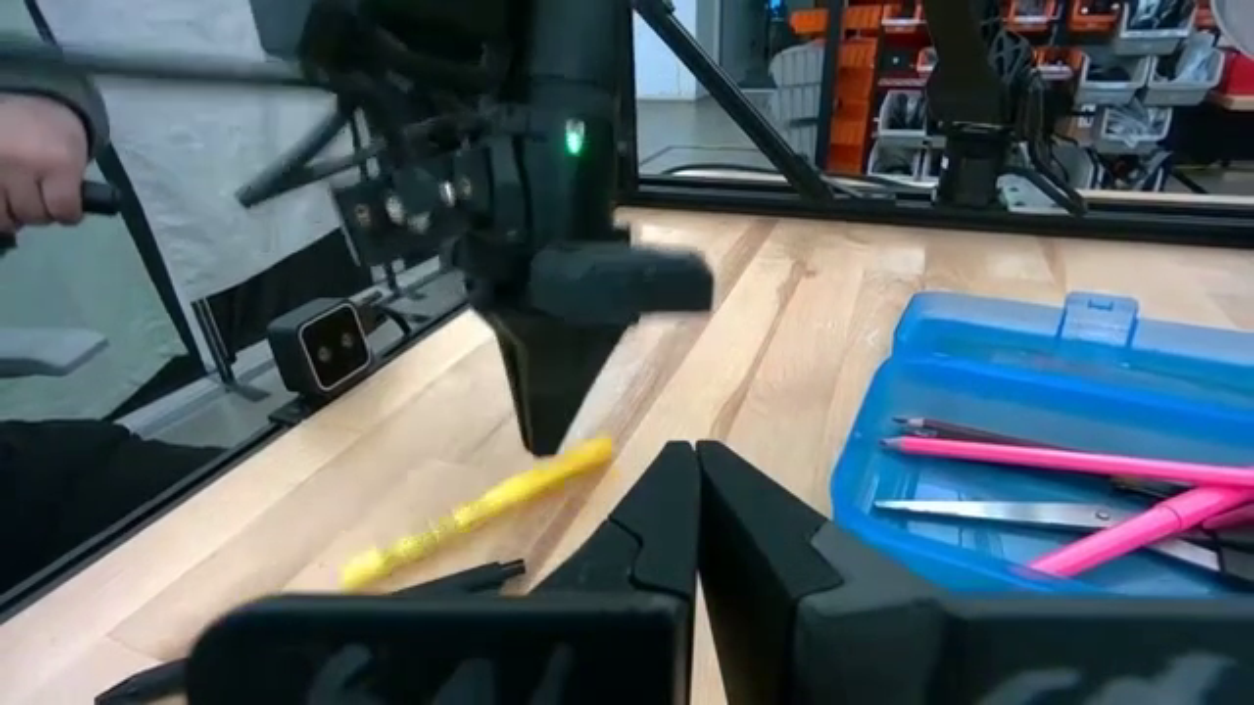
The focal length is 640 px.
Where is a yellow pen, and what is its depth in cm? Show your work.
Position in the image: (373, 566)
Endpoints: (343, 580), (610, 444)
Apparent span = sqrt((610 - 343)^2 + (580 - 444)^2) = 300 px
Real span: about 13.1 cm
Distance = focal length * real span / apparent span = 640 * 13.1 / 300 = 27.9 cm
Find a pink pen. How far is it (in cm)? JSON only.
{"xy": [1204, 502], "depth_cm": 23.9}
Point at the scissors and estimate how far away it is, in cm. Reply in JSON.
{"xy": [1217, 551], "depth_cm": 23.2}
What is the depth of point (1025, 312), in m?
0.392
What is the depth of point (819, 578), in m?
0.060
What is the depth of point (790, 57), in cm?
226.5
